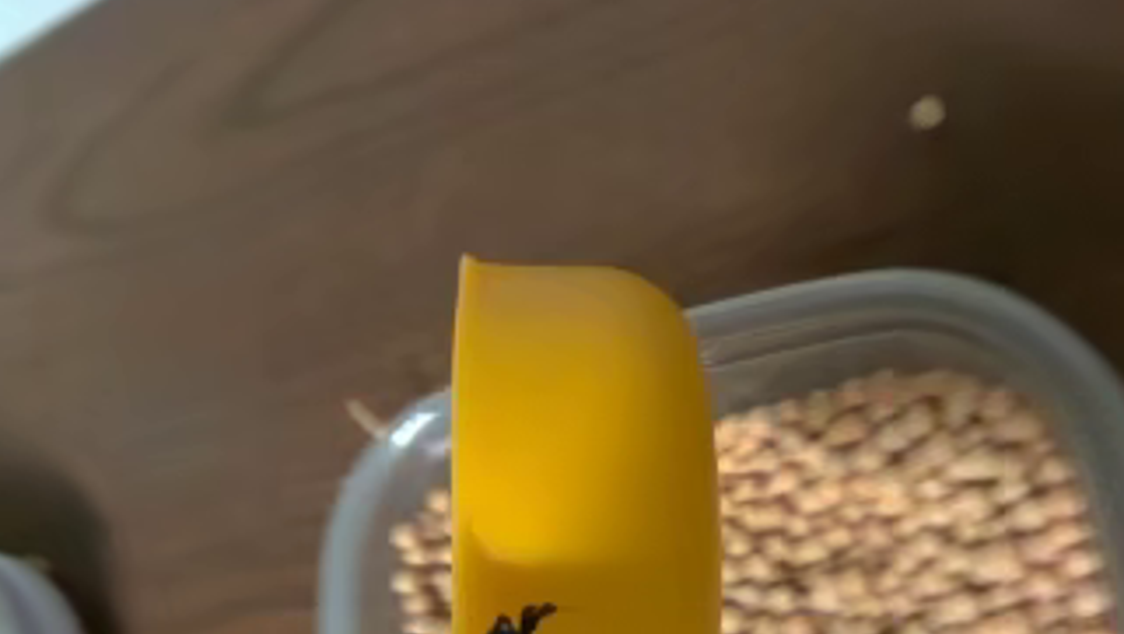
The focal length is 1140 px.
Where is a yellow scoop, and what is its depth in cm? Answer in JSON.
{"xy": [579, 401], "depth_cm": 12.4}
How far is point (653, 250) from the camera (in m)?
0.317
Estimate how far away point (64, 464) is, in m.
0.437
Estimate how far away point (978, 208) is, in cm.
26.9
